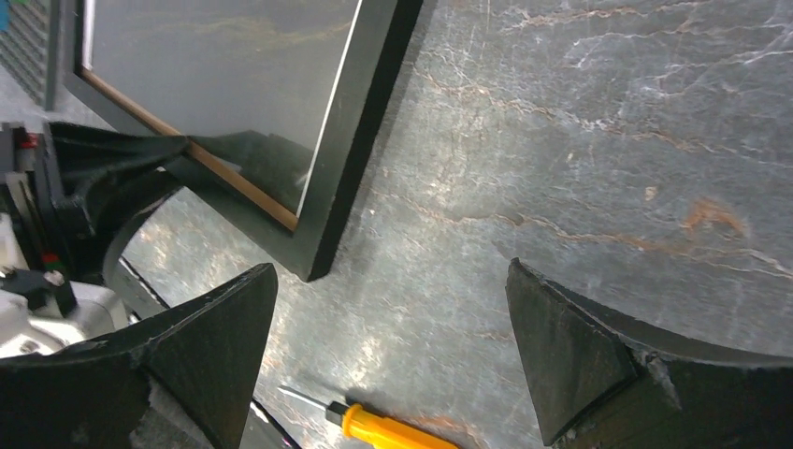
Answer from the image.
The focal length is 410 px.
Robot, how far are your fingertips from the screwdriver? 5.3 inches
